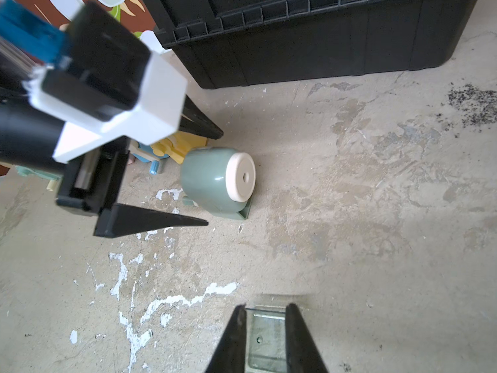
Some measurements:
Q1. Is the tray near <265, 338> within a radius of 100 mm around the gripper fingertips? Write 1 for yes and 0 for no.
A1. 0

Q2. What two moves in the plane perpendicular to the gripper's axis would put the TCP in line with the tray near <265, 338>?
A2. right by 1 mm and down by 129 mm

